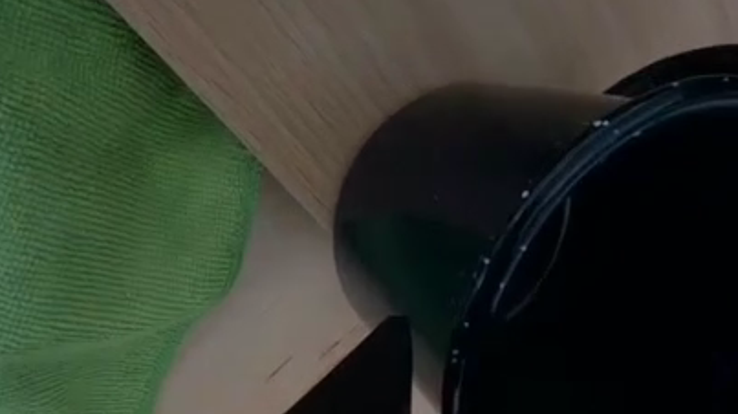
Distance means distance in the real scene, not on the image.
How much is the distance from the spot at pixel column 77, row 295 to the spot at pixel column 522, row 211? 14.6 centimeters
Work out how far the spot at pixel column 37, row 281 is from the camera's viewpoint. 17.2 centimeters
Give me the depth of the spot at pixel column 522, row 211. 9.7 centimeters
